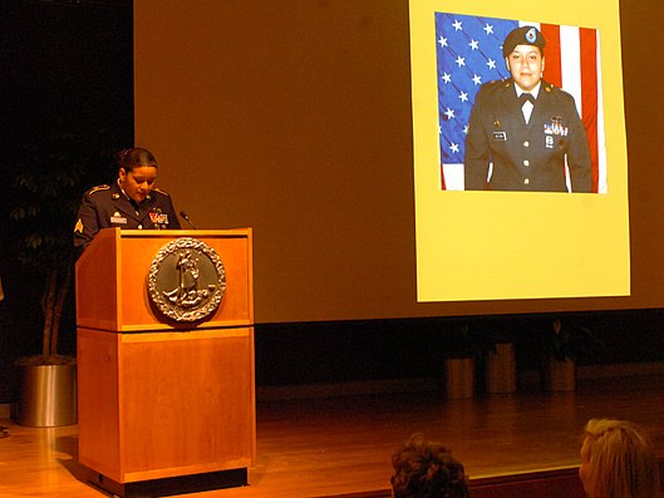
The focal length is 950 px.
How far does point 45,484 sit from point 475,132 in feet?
10.3

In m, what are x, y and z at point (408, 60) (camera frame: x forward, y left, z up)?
(5.64, -0.46, 1.12)

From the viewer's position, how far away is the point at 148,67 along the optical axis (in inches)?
200

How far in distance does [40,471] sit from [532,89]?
11.5 feet

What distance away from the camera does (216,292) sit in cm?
354

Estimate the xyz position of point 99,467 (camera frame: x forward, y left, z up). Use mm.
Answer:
(3579, 881, -829)

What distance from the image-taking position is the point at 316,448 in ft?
14.6

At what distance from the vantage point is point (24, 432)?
16.8ft

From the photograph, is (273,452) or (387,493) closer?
(387,493)

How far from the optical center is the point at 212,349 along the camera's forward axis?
3.57m

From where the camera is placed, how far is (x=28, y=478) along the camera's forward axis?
3866mm

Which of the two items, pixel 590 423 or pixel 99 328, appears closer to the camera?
pixel 590 423

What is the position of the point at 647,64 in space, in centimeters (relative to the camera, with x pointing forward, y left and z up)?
(621, -206, 120)

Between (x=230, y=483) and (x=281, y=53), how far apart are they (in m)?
2.66

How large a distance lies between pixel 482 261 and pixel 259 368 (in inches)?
64.4

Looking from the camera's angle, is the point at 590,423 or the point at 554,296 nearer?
the point at 590,423

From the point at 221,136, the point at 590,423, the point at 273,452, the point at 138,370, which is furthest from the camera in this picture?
the point at 221,136

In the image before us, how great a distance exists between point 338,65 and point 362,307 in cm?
142

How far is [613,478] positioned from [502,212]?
379 cm

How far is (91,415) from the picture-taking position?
12.0 feet

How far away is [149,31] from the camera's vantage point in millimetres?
5068

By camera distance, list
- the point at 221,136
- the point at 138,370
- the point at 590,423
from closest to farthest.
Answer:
the point at 590,423, the point at 138,370, the point at 221,136

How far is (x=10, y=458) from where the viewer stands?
4.35 m
